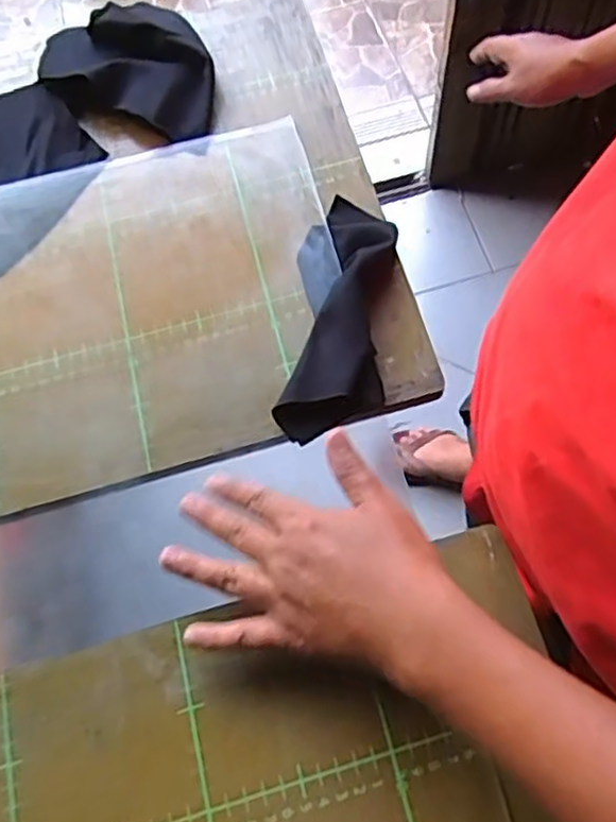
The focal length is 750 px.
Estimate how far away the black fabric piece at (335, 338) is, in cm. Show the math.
Opposite edges: (345, 198), (302, 446)
Physical size ~ 17.2 cm
Apparent size = sqrt((345 - 302)**2 + (446 - 198)**2) = 252 px
Distance = focal length * physical size / apparent size = 750 * 17.2 / 252 = 51.2 cm
